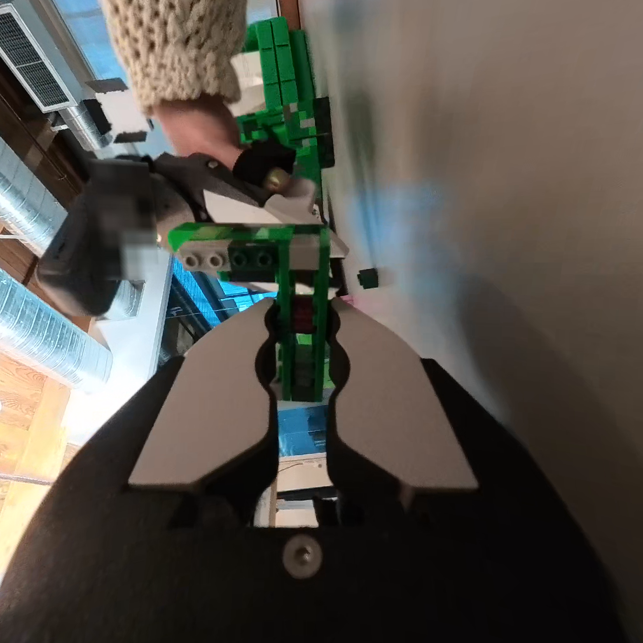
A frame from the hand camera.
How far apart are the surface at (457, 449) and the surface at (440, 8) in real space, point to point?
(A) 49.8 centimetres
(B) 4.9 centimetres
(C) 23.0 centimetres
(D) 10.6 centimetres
D
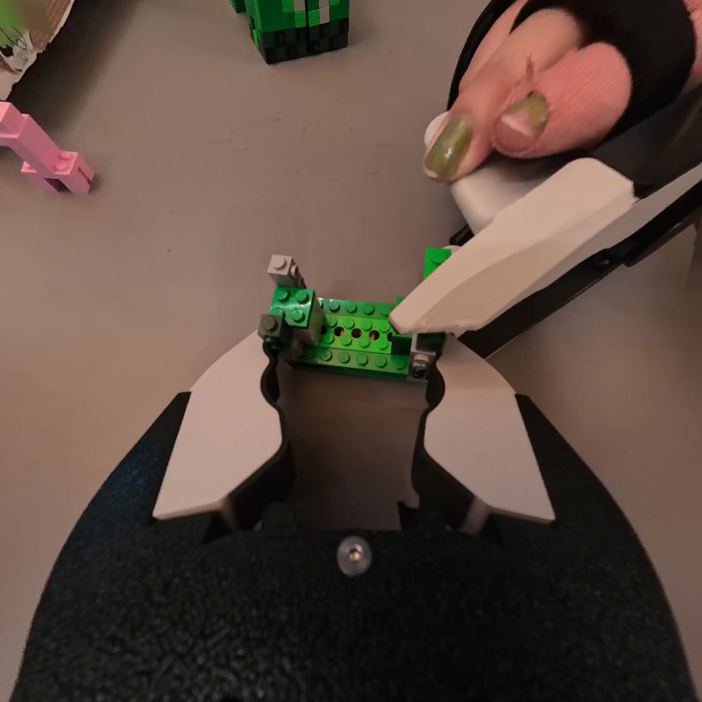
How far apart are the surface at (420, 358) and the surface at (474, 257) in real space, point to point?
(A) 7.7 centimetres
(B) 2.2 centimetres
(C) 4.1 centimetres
C
